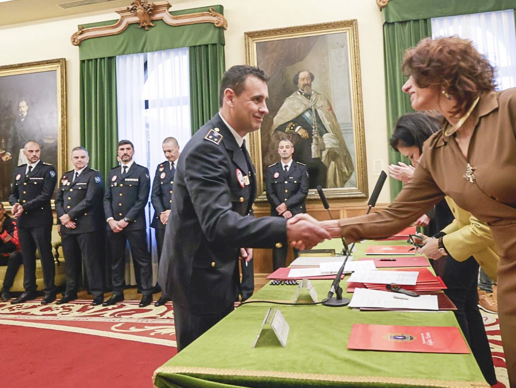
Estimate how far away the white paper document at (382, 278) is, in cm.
193.5
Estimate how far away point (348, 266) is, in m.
2.250
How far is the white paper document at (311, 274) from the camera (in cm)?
218.5
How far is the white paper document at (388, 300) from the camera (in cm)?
157.8
